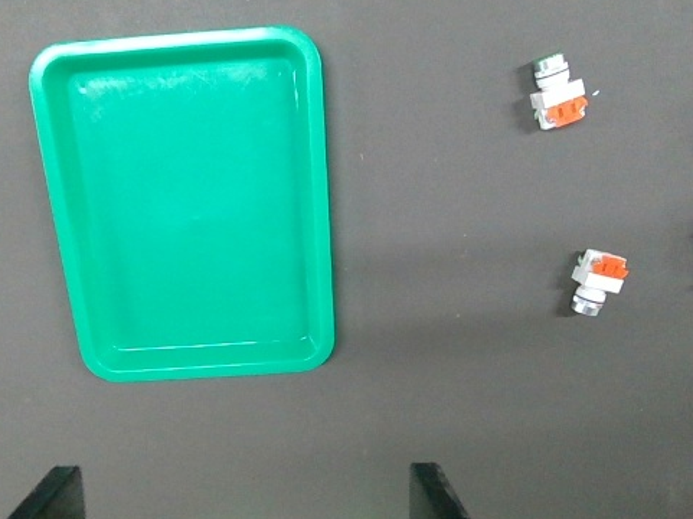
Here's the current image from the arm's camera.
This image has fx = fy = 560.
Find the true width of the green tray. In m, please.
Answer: It measures about 0.263 metres.
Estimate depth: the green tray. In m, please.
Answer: The green tray sits about 0.539 metres away.
